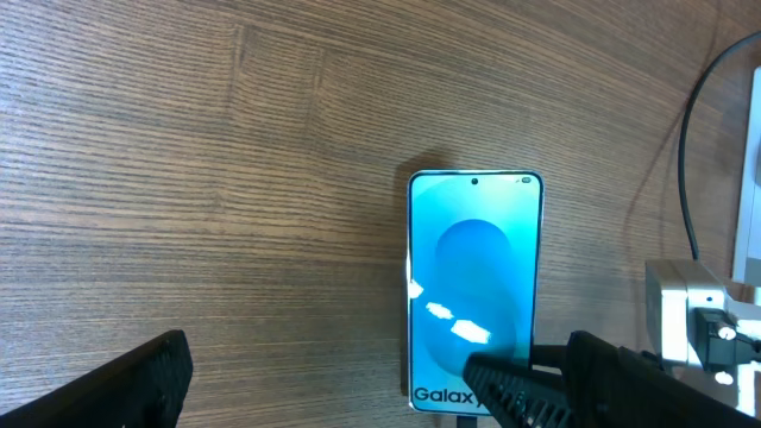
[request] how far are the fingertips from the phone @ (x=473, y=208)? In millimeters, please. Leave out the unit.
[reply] 117
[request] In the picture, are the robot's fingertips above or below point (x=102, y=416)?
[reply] above
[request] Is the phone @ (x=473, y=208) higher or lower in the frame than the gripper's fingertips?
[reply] higher
